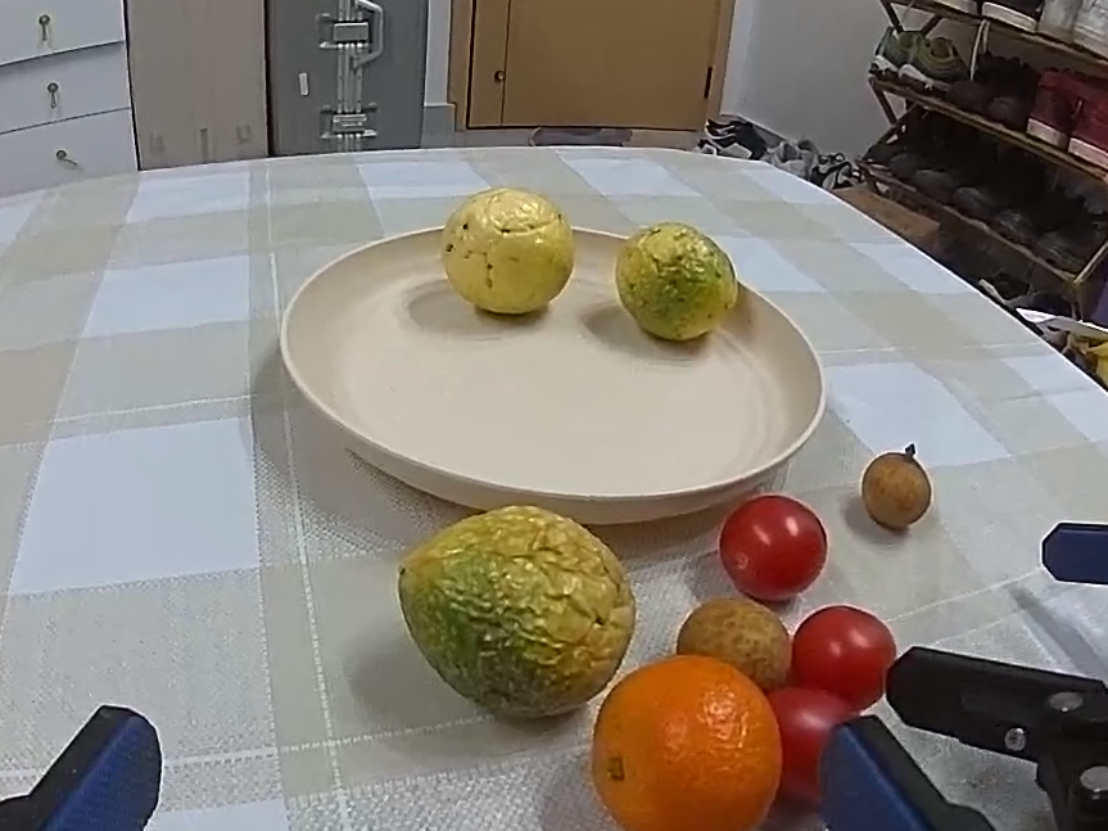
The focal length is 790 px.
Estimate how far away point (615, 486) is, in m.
0.247
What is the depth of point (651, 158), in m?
0.563
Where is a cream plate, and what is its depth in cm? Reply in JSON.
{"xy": [588, 419], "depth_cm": 27.4}
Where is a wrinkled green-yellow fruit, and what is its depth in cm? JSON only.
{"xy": [518, 604], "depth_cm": 15.6}
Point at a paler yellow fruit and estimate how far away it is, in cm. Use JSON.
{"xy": [674, 280], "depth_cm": 29.3}
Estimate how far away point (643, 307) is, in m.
0.305
